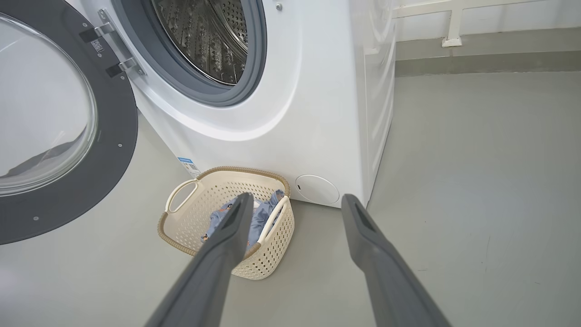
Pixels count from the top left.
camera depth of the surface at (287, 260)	49.5 centimeters.
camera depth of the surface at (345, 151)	40.4 centimeters.
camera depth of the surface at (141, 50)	46.3 centimeters.
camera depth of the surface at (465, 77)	84.0 centimeters.
